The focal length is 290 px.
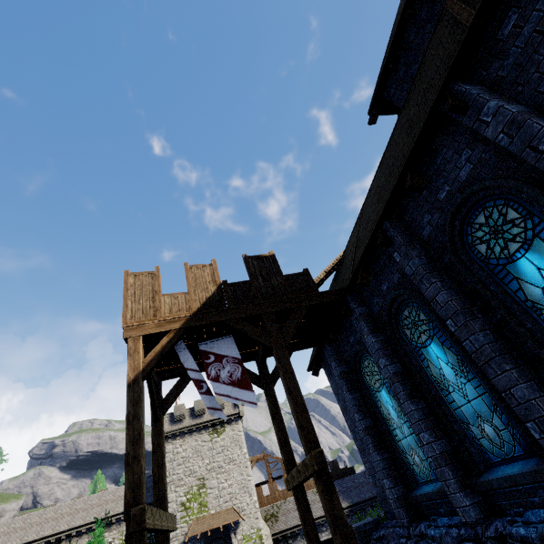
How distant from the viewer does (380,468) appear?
29.3ft

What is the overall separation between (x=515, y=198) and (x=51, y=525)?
158ft

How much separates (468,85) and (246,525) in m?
40.6

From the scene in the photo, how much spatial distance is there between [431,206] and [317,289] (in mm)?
4307

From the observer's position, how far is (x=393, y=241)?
7060 mm

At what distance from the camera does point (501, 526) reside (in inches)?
219

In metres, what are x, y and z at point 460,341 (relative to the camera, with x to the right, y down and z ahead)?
(3.61, 1.34, 5.63)

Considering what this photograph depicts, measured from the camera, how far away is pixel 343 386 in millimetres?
10607

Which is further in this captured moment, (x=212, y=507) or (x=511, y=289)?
(x=212, y=507)

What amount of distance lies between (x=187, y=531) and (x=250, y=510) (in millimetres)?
6823

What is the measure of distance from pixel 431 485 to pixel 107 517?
130ft

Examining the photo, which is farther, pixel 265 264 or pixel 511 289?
pixel 265 264

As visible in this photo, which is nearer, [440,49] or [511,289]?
[511,289]

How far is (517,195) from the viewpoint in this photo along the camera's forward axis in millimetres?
4789

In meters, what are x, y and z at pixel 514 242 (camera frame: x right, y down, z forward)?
(4.06, -0.49, 4.99)

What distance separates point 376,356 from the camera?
838 cm

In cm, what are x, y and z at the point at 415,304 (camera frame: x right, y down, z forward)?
(357, 82, 734)

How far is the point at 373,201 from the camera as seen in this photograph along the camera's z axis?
9.16 metres

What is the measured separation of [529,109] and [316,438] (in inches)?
283

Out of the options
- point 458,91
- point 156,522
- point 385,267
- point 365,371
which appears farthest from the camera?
point 365,371

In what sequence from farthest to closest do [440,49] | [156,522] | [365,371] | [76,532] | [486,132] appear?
[76,532], [365,371], [440,49], [156,522], [486,132]

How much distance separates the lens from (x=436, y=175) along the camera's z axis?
20.3ft

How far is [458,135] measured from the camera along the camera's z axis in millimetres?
5624
